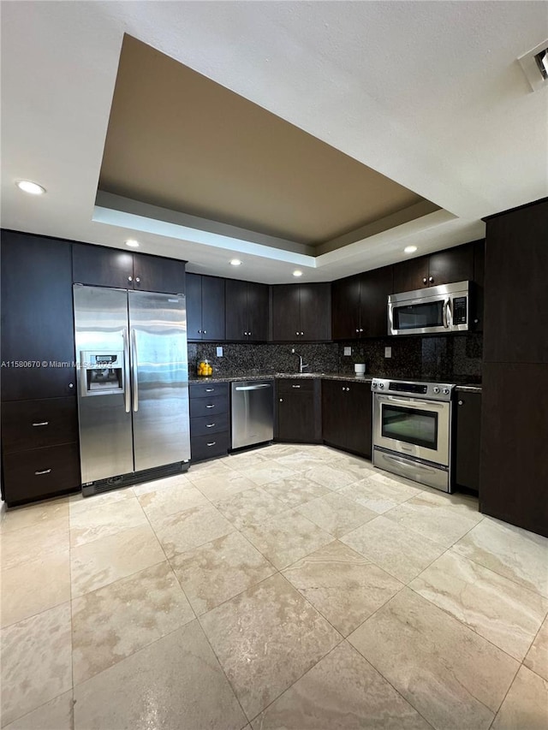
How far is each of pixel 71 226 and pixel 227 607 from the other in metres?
2.75

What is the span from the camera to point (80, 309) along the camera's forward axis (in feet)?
8.60

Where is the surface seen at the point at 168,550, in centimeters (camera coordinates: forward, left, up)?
(192, 68, -119)

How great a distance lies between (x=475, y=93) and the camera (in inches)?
44.8

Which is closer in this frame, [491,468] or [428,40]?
[428,40]

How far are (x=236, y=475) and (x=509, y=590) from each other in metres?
2.20

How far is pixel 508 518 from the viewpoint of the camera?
7.18 ft

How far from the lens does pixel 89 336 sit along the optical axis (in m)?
2.66

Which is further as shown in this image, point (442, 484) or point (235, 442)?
point (235, 442)

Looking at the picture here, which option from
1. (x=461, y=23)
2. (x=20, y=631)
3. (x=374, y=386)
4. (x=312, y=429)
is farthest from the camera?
(x=312, y=429)

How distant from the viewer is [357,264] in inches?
134

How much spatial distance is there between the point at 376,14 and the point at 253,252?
214cm

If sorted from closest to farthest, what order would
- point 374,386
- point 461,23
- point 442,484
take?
point 461,23 → point 442,484 → point 374,386

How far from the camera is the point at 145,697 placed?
3.63 feet

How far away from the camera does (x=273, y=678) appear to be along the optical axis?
1167 mm

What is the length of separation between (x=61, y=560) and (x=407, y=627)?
1.98 m

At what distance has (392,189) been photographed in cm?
237

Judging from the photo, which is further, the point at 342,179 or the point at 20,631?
the point at 342,179

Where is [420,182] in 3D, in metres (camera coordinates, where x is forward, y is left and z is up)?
(1.74, -0.86, 1.07)

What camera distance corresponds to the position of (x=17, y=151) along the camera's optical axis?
4.65 ft

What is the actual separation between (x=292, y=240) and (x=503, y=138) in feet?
7.69

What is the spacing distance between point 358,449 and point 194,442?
6.24 ft

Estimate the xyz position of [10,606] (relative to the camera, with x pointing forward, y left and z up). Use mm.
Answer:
(1520, 1341, -1230)
